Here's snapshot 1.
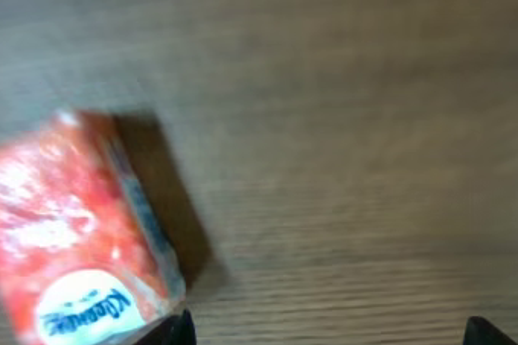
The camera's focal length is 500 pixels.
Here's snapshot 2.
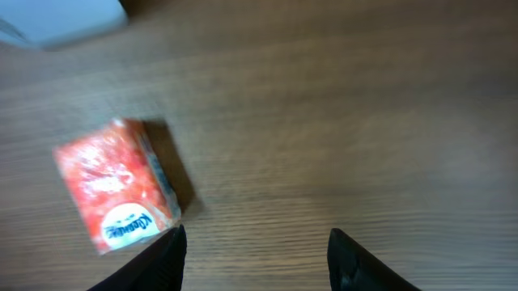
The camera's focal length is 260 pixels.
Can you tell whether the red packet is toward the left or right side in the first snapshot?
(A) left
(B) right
A
